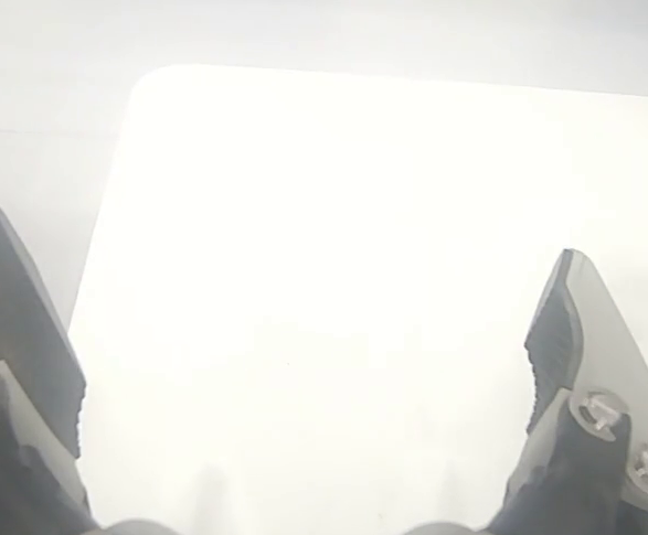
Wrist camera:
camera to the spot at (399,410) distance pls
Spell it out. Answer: Twelve inches
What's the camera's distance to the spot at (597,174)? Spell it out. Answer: Eighteen inches
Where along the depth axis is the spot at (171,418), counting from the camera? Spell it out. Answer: Eleven inches
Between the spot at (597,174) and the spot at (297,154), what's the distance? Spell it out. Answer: Ten inches
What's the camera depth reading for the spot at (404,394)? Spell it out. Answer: Twelve inches
